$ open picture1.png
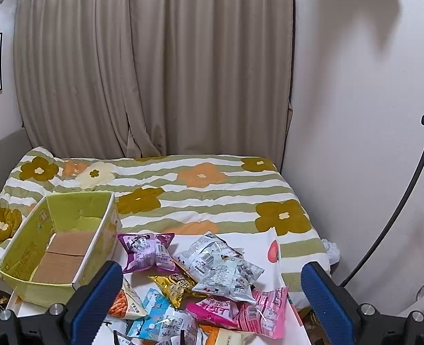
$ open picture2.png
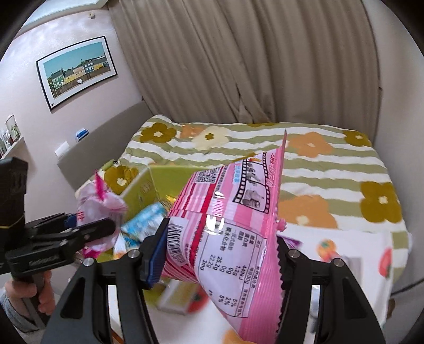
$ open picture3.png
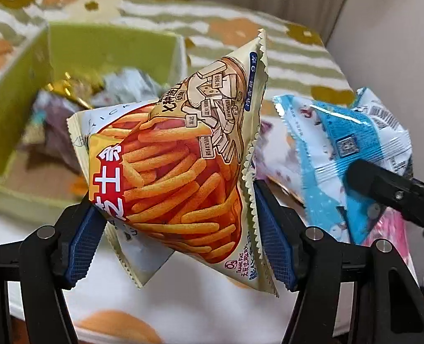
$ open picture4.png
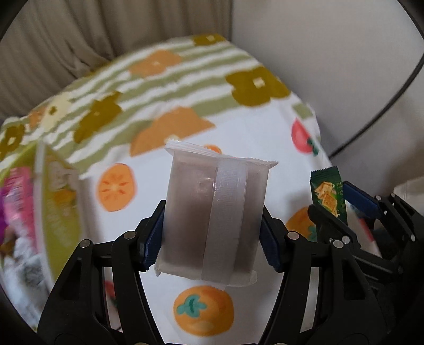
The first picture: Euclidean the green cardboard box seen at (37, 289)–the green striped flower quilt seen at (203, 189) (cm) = 93.2
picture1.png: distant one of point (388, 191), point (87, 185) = point (87, 185)
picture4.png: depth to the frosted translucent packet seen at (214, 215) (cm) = 8.9
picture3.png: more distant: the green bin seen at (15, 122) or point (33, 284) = green bin seen at (15, 122)
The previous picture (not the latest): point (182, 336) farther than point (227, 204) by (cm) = 16.4
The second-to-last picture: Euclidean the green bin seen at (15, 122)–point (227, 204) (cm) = 37.2
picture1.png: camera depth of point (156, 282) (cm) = 35.6
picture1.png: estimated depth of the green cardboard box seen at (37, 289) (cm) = 25.2
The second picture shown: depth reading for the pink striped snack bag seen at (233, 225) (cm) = 8.4
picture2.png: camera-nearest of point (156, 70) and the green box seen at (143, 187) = green box seen at (143, 187)
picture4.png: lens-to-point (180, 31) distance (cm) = 92.1
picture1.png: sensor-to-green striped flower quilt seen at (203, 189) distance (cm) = 113.0
